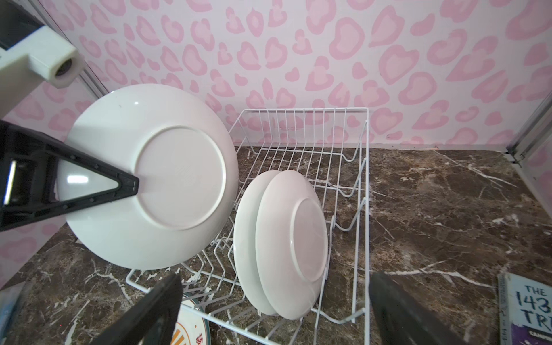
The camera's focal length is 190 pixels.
**Determine whether the gripper fingers lie to the left or right of the racked plates located at (x=284, y=242) in image coordinates.**
left

**If the robot picked up the held plate located at (x=149, y=179), which horizontal direction would it need to carry it to reach the racked plates located at (x=284, y=242)?**
right

**To reach the racked plates located at (x=284, y=242) in this image, which way should the held plate located at (x=149, y=179) go vertically?**
down

**Is 0.072 metres of forward travel enough to carry the fingertips beyond the point where they line up with the held plate located at (x=149, y=179)?**
no

**Does a forward translation of 0.15 metres carry the gripper's fingertips past the point level with the racked plates located at (x=284, y=242)?**
yes

